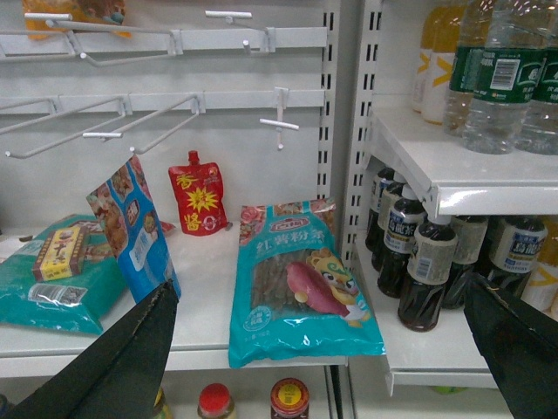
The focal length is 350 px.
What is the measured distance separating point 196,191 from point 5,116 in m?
0.358

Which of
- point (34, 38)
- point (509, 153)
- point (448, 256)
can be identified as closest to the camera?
point (509, 153)

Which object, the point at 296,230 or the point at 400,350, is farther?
the point at 296,230

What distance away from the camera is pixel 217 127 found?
2.194 feet

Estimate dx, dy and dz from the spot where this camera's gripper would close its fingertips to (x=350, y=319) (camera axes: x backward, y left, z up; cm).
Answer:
(-37.7, -7.8, -11.8)

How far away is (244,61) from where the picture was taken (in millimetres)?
611

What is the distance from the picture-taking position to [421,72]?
1.897 ft

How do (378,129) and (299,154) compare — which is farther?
(299,154)

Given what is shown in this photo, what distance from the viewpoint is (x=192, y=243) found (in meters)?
0.700

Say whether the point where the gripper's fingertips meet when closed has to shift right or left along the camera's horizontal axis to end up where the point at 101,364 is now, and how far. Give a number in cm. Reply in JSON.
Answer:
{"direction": "left", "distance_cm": 4.5}

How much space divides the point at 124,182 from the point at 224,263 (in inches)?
9.80

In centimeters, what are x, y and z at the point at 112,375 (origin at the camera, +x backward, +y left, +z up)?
(-6.8, 3.4, -3.1)

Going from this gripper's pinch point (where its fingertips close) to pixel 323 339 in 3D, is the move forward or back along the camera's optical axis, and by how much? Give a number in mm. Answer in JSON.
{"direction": "forward", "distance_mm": 349}

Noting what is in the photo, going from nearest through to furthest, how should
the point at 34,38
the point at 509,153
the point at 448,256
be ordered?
the point at 509,153 < the point at 448,256 < the point at 34,38

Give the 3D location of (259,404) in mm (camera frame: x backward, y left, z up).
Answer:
(-723, 57, -390)

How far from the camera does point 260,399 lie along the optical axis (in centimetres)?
73.3

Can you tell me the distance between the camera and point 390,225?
0.588 metres

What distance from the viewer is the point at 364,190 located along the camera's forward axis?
2.484 ft

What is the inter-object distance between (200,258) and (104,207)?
0.916ft

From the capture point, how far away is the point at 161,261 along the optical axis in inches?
20.67

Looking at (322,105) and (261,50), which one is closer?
(261,50)

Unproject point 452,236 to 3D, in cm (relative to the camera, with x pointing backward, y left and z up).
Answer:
(-49.7, -23.6, -2.7)

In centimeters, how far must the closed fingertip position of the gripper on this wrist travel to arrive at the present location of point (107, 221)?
37.2

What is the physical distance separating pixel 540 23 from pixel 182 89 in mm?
521

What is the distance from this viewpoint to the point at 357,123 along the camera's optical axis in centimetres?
68.2

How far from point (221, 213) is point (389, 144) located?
36.5 centimetres

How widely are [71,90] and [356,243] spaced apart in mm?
637
